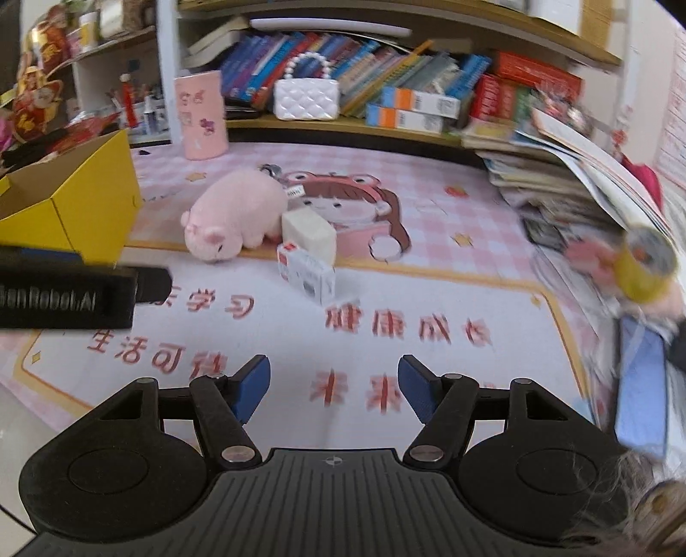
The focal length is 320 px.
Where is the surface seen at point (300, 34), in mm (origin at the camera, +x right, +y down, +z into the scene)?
(-65, -513, 504)

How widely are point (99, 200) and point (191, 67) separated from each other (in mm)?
476

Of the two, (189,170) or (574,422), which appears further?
(189,170)

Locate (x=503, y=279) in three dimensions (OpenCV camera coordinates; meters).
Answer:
(0.176, -0.006, 0.295)

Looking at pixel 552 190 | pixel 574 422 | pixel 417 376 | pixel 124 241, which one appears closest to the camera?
pixel 574 422

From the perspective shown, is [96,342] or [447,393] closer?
[447,393]

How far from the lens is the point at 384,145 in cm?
58.1

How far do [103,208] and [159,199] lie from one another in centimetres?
14.6

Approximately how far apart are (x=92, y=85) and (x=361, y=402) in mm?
1085

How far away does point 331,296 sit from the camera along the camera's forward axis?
0.265m

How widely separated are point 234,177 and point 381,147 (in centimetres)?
39.2

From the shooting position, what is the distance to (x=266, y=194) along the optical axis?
0.284 m

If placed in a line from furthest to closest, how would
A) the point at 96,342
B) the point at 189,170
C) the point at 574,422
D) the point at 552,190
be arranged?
the point at 189,170
the point at 552,190
the point at 96,342
the point at 574,422

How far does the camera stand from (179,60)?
0.494 metres

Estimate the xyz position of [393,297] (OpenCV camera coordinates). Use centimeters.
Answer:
(5.2, 1.1, 27.2)

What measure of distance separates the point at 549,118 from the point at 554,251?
0.270 meters

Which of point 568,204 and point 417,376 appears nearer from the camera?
point 417,376

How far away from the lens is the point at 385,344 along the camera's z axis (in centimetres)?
23.6

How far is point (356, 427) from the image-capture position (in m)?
0.186

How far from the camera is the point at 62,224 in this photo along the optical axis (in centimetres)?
18.7

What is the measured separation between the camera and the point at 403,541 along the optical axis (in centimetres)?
3.5

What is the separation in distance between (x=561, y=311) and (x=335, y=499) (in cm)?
31.6

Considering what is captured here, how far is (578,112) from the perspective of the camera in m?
0.445
